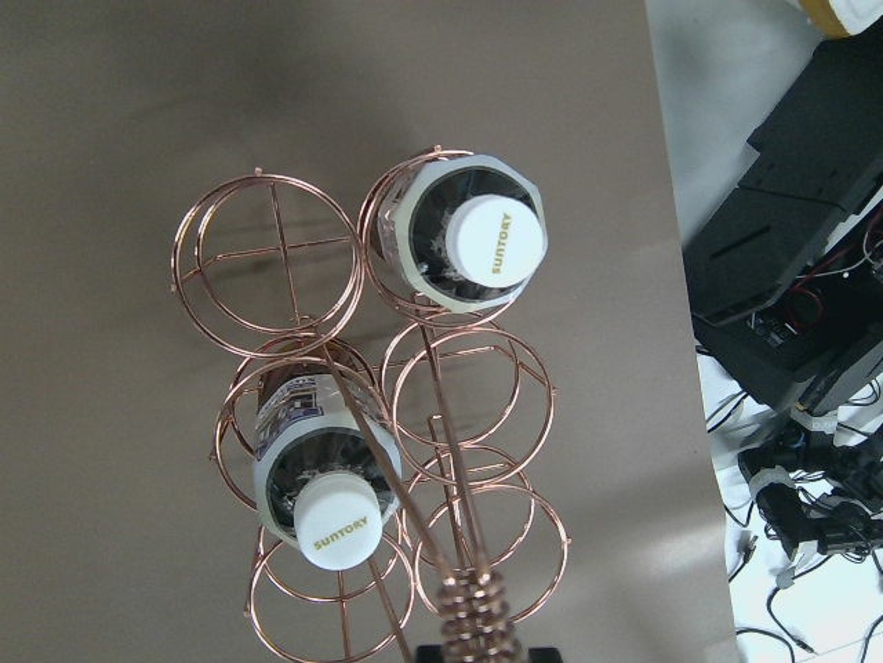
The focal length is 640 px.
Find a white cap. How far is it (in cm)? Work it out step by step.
Location: (338, 524)
Endpoints: (323, 474), (351, 566)
Size in the image = √((351 - 323)² + (566 - 474)²) = 96 px
Physical size ≈ 3.7 cm
Depth = focal length × physical size / size in the image = 640 × 3.7 / 96 = 24.7 cm
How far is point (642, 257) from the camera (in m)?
0.465
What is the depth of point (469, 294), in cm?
27.3
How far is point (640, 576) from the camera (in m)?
0.557
